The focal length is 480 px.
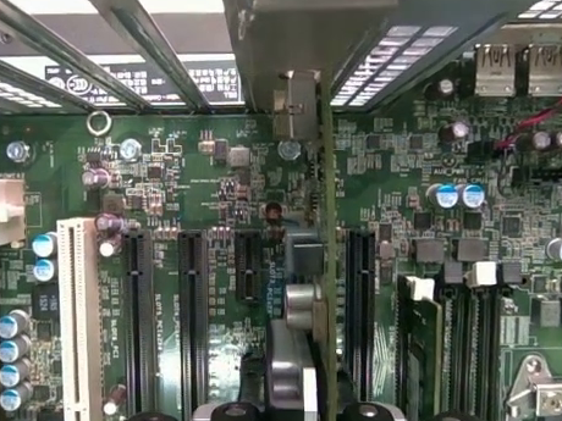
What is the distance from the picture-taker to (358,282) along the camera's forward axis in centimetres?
17.2

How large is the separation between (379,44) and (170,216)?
0.352ft

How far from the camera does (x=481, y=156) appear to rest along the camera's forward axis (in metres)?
0.18

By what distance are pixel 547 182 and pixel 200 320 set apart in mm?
135

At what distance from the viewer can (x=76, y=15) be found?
0.08 metres

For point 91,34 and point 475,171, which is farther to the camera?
point 475,171

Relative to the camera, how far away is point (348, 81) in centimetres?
12.6

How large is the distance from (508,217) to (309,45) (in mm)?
121

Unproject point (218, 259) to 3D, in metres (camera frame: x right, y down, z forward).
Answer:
(-0.023, 0.018, 0.177)

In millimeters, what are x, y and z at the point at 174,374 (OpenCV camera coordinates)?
(-40, 61, 177)

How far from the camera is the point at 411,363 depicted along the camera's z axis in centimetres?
17.4

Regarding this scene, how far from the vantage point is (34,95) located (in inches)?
5.66

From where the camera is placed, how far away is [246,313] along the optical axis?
0.18m

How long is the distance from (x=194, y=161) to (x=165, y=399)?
0.09m

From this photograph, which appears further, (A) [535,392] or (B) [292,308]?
(A) [535,392]

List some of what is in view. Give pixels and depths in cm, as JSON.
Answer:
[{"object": "gpu", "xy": [329, 289], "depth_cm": 12.1}, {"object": "green motherboard", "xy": [178, 166], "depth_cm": 17.6}]

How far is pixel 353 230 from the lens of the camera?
0.577ft

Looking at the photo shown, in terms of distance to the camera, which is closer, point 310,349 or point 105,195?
point 310,349
